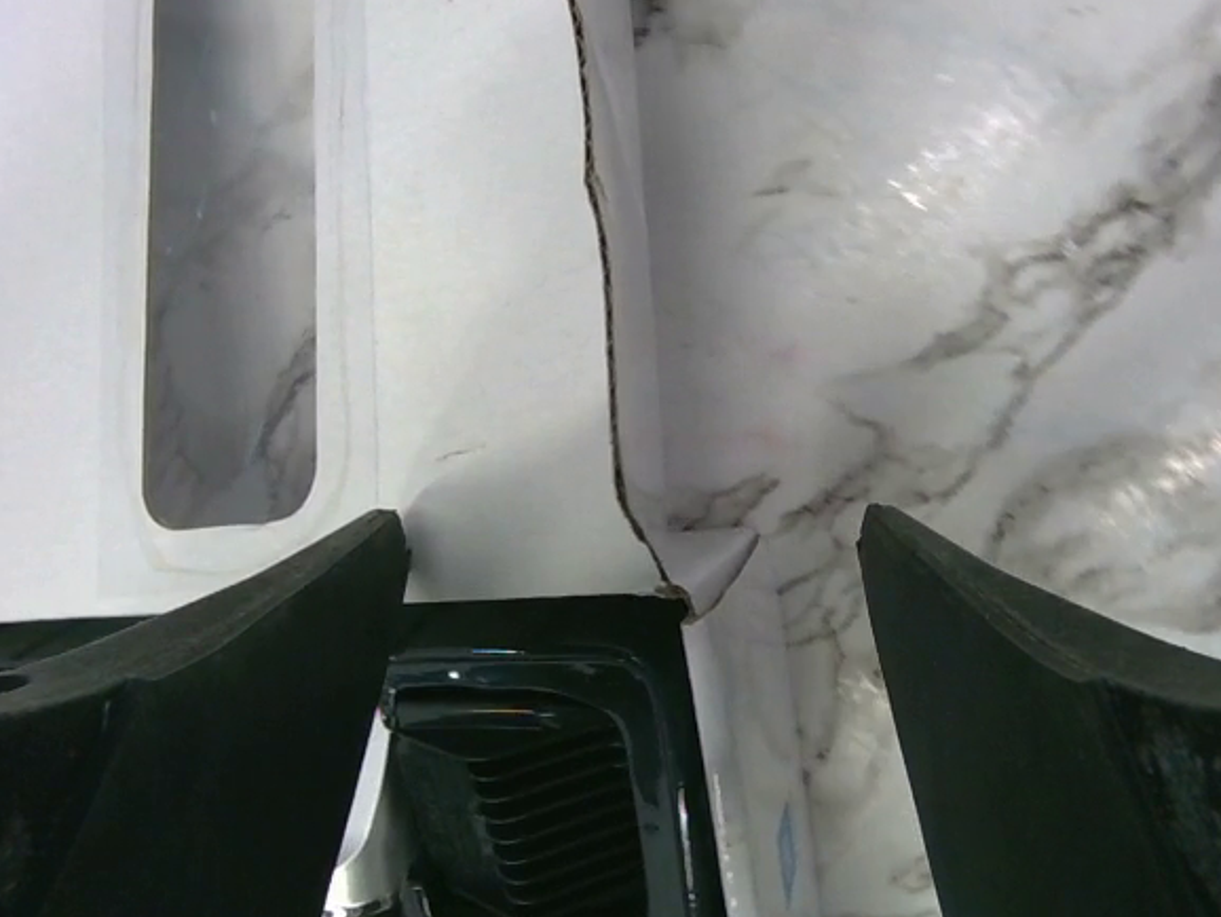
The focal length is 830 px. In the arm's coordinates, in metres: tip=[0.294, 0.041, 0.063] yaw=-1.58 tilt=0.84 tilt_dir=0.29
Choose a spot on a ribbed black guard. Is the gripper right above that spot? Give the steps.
Ribbed black guard: pixel (535, 820)
Where the gripper would land: (630, 530)
Error right in the image ≈ -0.020 m
Error up in the image ≈ -0.057 m
Image right, in the arm's axes = (cos(yaw), sin(yaw)) = (cos(-1.58), sin(-1.58)) = (-0.009, -1.000)
Image up, in the arm's axes = (-sin(yaw), cos(yaw)) = (1.000, -0.009)
Move = error right × image right + error up × image up = -0.020 × (-0.009, -1.000) + (-0.057) × (1.000, -0.009) = (-0.057, 0.021) m
New position = tip + move = (0.294, 0.041) + (-0.057, 0.021) = (0.237, 0.062) m
Distance to move = √((-0.057)² + 0.021²) = 0.061 m
Lined up (within 0.02 m)? 0.061 ≥ 0.02, so no
